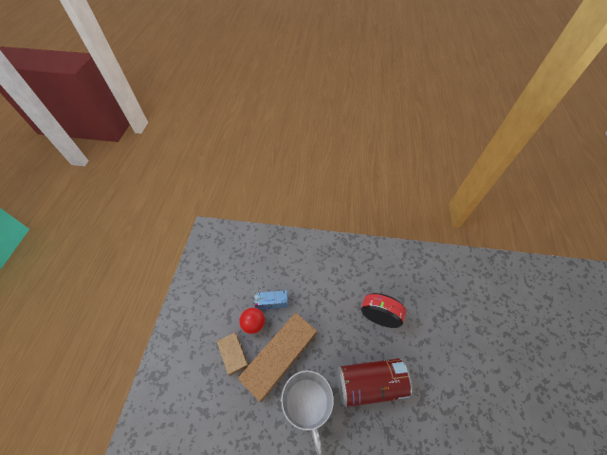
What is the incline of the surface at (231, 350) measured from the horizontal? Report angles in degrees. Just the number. 0
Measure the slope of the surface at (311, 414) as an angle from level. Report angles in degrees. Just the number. 0
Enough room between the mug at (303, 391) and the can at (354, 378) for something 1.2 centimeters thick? yep
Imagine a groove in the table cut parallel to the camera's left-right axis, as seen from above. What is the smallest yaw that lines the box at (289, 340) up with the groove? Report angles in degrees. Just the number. 50
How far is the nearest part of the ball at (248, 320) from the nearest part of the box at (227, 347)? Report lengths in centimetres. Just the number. 1.4
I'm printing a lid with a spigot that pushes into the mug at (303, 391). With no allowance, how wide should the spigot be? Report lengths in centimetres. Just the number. 8.3
